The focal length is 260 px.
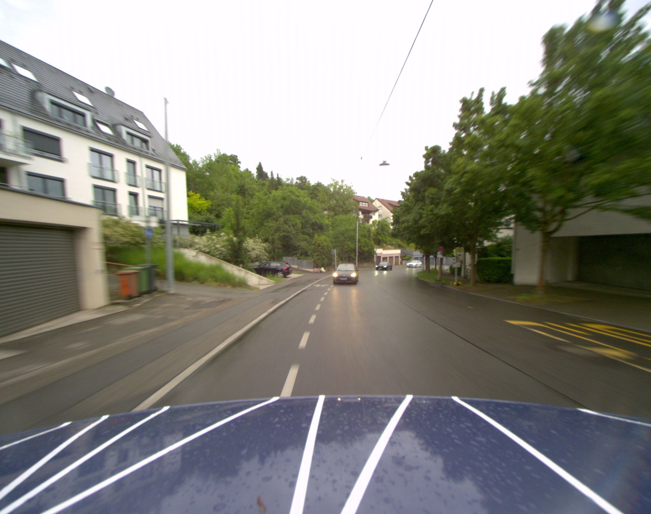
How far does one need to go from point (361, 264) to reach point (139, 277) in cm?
4401

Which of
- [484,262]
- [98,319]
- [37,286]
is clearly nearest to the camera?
[37,286]

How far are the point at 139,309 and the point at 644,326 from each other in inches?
567

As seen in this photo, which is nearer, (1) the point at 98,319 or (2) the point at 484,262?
(1) the point at 98,319

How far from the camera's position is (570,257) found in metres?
14.4

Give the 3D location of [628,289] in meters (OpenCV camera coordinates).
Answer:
(13.57, 1.48, 11.76)

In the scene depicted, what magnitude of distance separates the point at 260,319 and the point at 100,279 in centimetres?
480

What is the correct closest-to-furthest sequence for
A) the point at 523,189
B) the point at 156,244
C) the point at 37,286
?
the point at 37,286, the point at 523,189, the point at 156,244

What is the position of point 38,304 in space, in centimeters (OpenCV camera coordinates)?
(-654, 107, 577)

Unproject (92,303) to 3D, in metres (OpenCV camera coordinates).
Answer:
(-6.57, 1.32, 7.14)

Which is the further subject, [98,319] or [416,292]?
[416,292]

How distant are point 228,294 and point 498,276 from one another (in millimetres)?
17996

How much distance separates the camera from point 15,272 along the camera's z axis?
5261mm

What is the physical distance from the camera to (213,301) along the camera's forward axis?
1035cm

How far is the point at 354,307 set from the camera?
978cm

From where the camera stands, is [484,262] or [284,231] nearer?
[484,262]

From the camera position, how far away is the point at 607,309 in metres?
9.06

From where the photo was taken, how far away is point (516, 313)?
897 centimetres

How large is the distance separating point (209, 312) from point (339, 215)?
170 ft

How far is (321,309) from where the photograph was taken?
9314 millimetres

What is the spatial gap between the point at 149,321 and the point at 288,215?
31347 mm

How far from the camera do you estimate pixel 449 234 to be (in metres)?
20.0

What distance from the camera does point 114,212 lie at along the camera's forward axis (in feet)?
73.6
